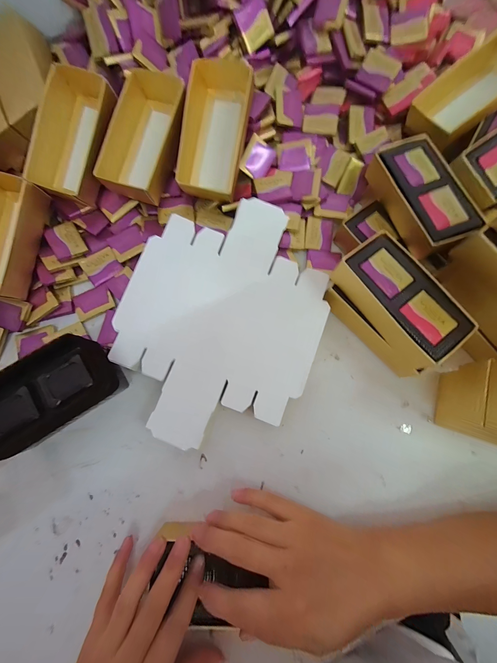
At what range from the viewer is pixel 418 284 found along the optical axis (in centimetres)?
21.6

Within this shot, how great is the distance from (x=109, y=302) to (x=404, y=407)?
13.03 inches

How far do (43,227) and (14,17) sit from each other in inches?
8.88

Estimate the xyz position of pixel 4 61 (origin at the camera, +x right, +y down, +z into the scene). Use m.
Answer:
(-0.267, -0.294, 0.270)

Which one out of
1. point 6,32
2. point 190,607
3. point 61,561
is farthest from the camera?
point 6,32

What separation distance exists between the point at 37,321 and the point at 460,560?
1.447 ft

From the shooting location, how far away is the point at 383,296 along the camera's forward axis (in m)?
0.211

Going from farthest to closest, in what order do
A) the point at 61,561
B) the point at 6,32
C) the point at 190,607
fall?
the point at 6,32 > the point at 61,561 > the point at 190,607

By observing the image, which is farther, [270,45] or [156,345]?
[270,45]

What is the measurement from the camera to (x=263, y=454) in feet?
0.789

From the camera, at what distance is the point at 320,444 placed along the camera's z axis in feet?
0.798

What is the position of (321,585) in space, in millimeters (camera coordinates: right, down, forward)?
(50, 175, 171)

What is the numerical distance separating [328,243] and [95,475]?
0.345 meters

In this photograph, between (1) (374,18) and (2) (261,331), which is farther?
(1) (374,18)

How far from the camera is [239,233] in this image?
0.258m

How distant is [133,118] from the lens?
0.882 feet

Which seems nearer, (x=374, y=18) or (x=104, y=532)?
(x=104, y=532)

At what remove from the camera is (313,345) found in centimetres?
24.1

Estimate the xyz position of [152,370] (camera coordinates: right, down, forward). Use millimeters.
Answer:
(-92, 37, 237)

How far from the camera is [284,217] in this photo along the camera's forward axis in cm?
25.8

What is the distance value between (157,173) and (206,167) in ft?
0.197

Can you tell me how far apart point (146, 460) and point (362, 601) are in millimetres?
199

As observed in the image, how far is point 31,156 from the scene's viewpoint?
246mm
